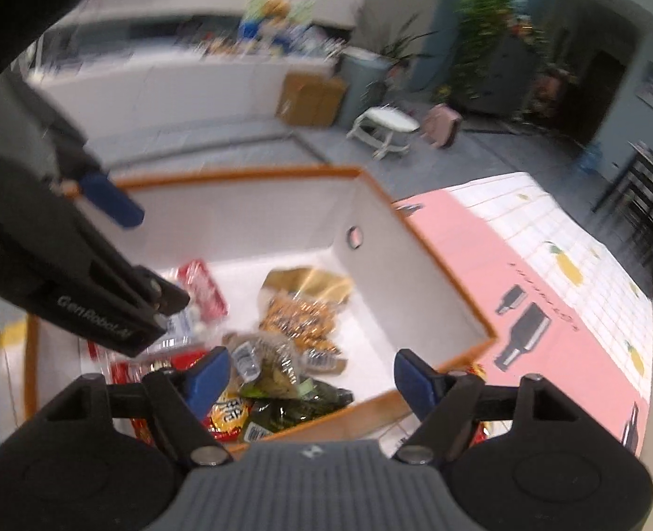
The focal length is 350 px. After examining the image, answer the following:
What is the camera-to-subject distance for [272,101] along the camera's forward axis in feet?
5.16

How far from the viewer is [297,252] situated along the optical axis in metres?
0.40

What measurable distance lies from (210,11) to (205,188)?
1.53 m

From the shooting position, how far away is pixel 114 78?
3.319 feet

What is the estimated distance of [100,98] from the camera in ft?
3.38

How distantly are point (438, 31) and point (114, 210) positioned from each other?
2.84 m

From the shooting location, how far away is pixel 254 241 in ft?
1.17

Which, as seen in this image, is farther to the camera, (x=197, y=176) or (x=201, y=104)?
(x=201, y=104)

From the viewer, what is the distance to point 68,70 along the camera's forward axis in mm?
922

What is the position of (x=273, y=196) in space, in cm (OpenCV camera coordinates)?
(-4.9, -6.5, 32.4)

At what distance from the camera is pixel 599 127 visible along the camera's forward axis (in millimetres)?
3437

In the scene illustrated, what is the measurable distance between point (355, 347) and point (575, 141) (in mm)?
5597

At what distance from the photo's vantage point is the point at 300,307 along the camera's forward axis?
32.1 cm

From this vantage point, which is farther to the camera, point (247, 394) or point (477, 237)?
point (477, 237)

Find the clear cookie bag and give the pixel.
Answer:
(268, 363)

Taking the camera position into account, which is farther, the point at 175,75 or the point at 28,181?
the point at 175,75

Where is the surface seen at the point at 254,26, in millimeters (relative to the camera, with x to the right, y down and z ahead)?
(-342, -1164, 1405)

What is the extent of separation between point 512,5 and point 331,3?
1778 millimetres
